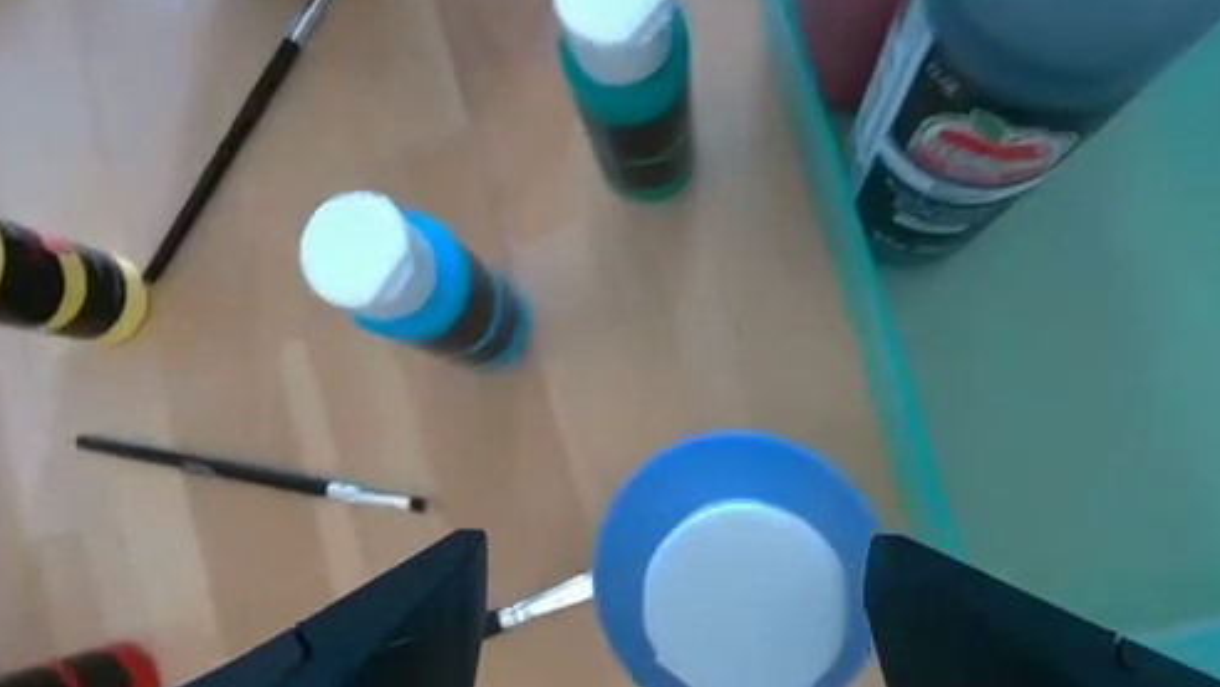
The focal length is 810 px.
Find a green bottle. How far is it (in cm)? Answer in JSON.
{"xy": [618, 11], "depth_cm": 17.7}
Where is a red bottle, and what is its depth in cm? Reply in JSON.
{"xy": [831, 33], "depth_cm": 22.3}
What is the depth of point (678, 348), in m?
0.272
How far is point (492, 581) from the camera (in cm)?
27.8
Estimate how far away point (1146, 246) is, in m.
0.251
